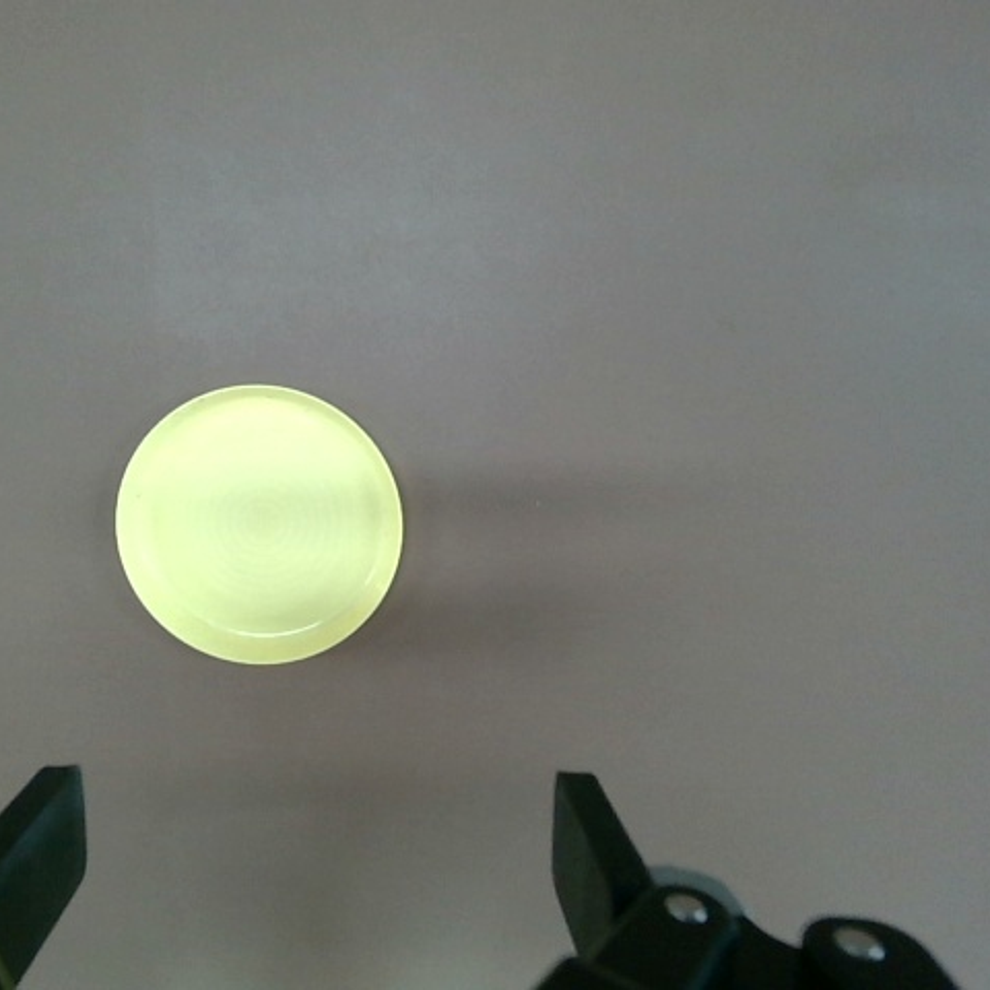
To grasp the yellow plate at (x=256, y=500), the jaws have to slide left.
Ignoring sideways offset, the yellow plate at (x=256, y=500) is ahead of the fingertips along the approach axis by 373 millimeters.
